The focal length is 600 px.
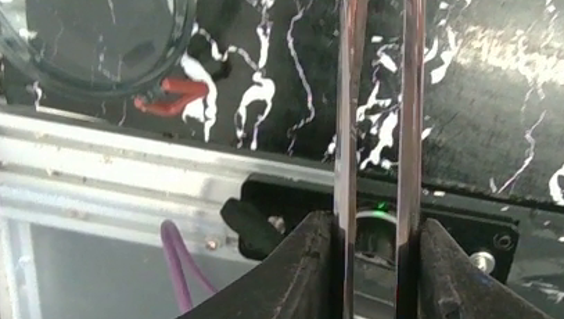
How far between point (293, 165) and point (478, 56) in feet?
0.483

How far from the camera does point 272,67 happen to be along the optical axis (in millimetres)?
398

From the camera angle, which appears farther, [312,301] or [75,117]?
[75,117]

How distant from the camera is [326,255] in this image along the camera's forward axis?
0.126 metres

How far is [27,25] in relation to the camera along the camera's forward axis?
0.418 meters

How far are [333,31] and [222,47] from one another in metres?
0.075

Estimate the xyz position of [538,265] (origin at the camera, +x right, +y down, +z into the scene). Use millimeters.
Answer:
(186, 77, 412)

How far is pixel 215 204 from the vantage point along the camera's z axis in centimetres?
45.7

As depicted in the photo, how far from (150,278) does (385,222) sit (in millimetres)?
209

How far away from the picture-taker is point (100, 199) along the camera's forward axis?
480 millimetres

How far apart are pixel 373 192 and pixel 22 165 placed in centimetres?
26.6

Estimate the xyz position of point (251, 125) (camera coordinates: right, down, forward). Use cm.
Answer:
(-1.9, -2.3, 42.1)

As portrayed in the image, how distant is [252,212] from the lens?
1.456ft

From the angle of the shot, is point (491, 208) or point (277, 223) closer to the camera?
point (491, 208)

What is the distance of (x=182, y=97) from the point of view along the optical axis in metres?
0.422

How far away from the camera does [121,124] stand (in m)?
0.448

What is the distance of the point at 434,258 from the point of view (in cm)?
10.7

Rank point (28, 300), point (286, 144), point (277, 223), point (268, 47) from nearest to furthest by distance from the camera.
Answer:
point (268, 47) < point (286, 144) < point (277, 223) < point (28, 300)

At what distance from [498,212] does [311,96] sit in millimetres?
154

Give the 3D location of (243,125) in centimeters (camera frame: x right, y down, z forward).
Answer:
(-2.5, -2.3, 42.2)

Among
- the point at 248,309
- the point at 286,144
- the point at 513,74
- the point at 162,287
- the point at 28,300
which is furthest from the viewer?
the point at 28,300

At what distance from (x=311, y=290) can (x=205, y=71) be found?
0.326m
